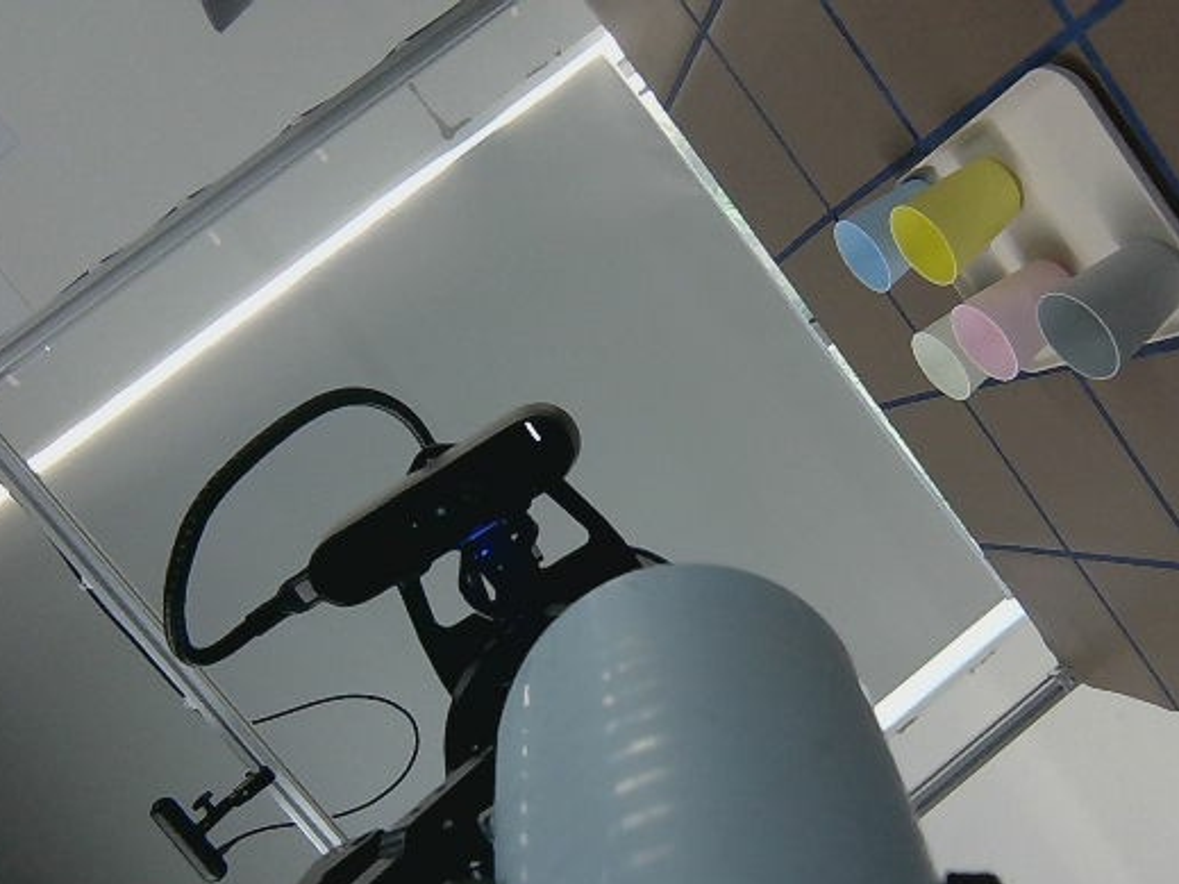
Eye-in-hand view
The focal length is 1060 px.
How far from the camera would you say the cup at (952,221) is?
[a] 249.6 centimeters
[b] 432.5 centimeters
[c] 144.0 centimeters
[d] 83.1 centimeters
d
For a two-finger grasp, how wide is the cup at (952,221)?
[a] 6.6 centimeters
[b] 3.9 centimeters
a
